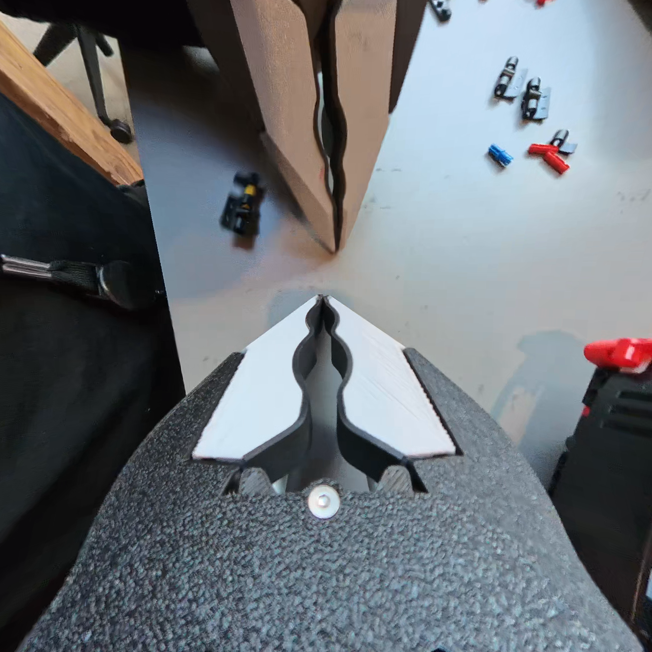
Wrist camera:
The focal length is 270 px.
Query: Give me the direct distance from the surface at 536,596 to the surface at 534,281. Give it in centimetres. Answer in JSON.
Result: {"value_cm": 15.3}
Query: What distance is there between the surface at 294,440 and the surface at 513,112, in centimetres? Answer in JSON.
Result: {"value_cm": 23.4}
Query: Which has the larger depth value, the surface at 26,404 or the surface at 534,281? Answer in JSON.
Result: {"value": "surface at 534,281"}
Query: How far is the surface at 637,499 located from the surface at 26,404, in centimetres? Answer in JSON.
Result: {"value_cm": 21.9}
